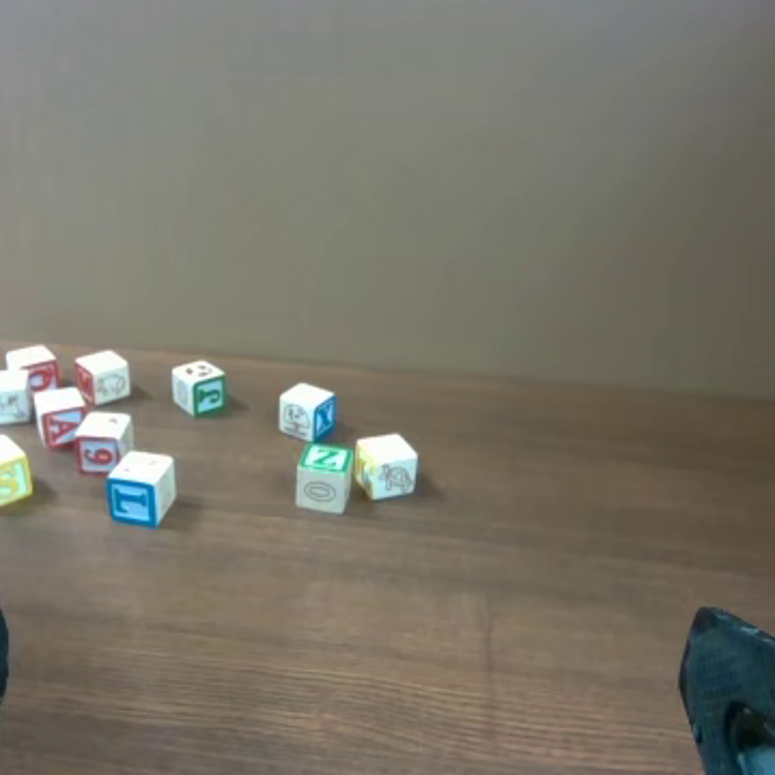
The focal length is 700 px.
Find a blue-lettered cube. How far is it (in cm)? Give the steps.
Pixel: (306, 407)
Opposite edges: (280, 412), (334, 412)
Apparent size = 334 - 280 = 54 px
Real size ≈ 3.9 cm
Distance = focal length * real size / apparent size = 700 * 3.9 / 54 = 50.6 cm
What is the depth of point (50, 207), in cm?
59.8
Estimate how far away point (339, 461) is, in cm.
43.3
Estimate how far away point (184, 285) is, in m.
0.62
